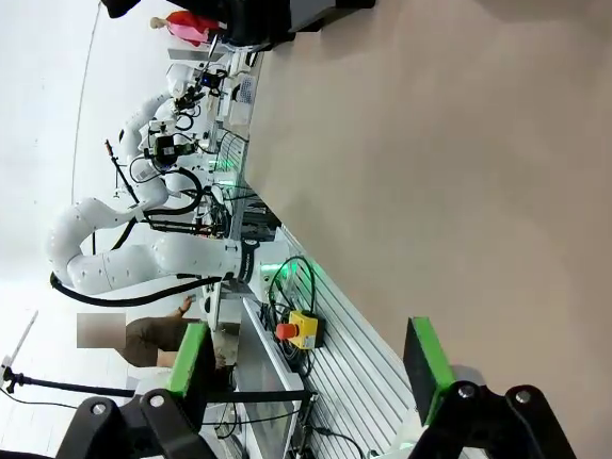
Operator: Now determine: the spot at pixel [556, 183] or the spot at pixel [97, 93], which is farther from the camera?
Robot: the spot at pixel [97, 93]
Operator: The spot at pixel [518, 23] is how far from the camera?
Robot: approximately 25.6 cm
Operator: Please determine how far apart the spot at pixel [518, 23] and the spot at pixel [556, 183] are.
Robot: approximately 14.2 cm
